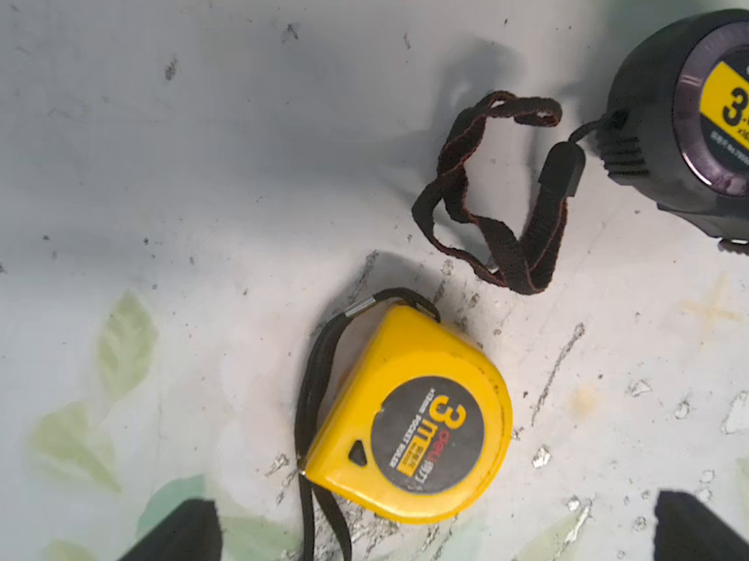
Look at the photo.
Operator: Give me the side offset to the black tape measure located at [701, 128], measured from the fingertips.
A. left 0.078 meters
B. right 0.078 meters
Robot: B. right 0.078 meters
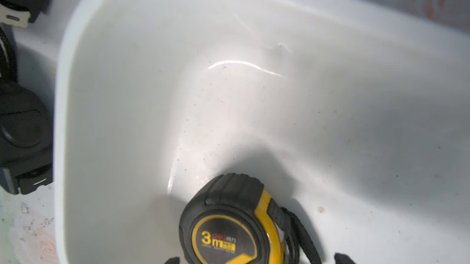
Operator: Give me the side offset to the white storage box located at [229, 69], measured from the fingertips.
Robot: Left 0.014 meters
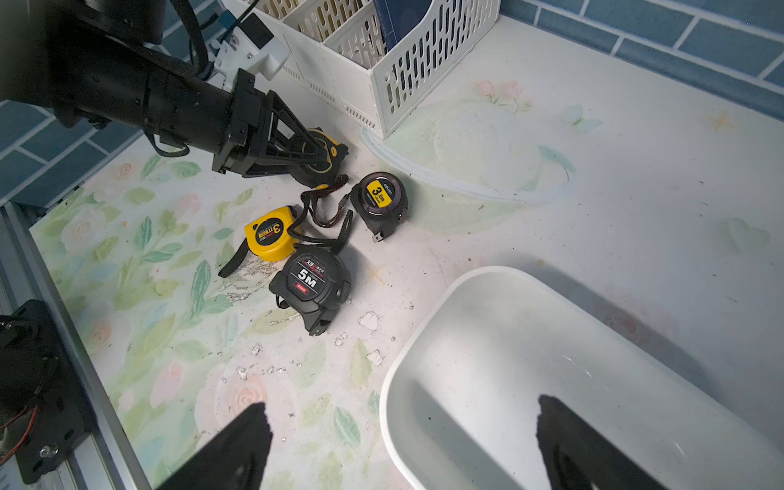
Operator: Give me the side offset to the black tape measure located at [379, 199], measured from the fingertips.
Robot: Left 0.017 meters
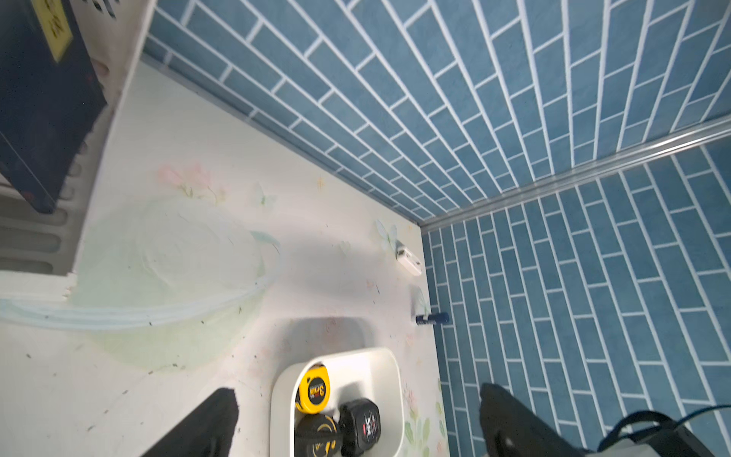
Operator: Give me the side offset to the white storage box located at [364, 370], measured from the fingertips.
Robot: Right 0.014 meters
